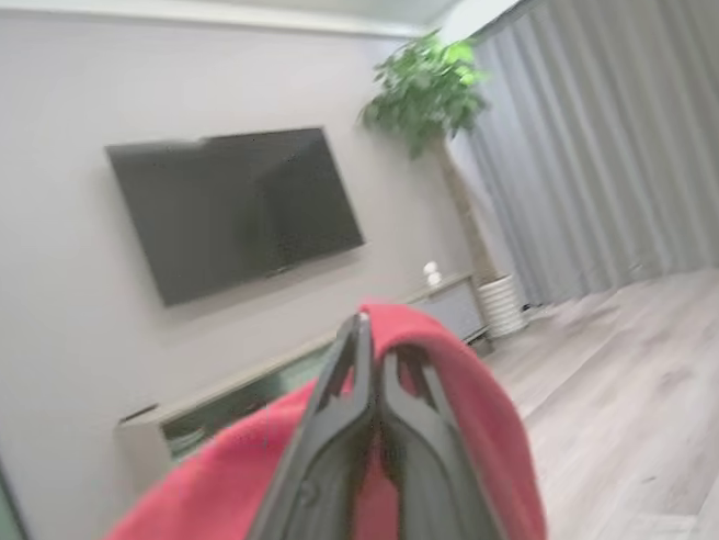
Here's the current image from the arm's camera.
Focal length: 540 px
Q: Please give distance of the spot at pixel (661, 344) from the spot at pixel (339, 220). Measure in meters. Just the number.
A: 1.70
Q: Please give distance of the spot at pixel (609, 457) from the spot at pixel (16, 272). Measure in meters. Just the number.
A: 2.12
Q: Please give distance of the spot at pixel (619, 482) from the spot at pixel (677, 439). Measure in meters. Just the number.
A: 0.23
